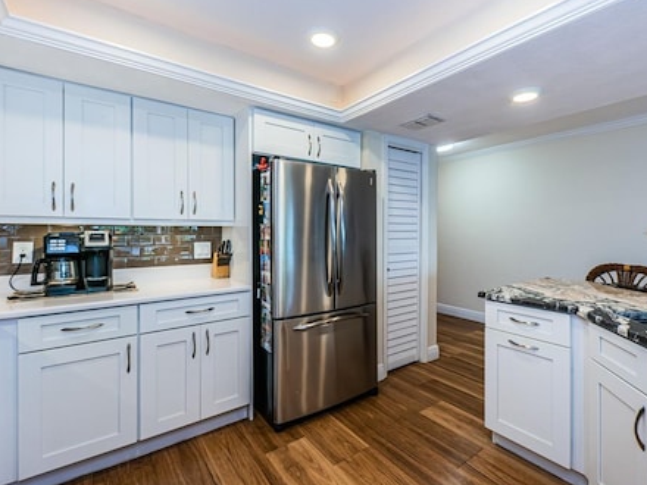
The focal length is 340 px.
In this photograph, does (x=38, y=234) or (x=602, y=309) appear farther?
(x=38, y=234)

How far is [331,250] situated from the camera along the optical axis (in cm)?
243

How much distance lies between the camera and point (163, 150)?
8.04ft

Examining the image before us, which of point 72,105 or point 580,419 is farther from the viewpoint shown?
point 72,105

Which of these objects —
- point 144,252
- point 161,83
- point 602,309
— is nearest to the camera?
point 602,309

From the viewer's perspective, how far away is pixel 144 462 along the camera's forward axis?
212cm

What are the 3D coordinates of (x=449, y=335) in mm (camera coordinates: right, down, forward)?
(1654, 1194, 4093)

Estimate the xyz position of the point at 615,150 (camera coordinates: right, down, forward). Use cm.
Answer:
(308, -97, 308)

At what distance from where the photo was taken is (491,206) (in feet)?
14.3

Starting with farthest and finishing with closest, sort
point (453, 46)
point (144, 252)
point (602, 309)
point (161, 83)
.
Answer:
point (144, 252)
point (161, 83)
point (453, 46)
point (602, 309)

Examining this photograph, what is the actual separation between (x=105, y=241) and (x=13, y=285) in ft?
1.89

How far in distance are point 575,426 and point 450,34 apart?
87.7 inches

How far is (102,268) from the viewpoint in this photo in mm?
2339

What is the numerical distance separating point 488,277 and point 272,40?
153 inches

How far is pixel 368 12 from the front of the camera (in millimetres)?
1830

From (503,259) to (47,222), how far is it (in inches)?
177

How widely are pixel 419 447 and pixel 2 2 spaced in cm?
303

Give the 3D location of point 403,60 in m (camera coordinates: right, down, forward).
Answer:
(0.56, -1.21, 2.16)

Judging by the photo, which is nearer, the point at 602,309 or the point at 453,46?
the point at 602,309

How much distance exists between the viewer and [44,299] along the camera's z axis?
2106mm

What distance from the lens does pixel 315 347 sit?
2.39 m

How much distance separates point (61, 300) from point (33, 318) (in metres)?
0.19

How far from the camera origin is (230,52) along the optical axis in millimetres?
2333
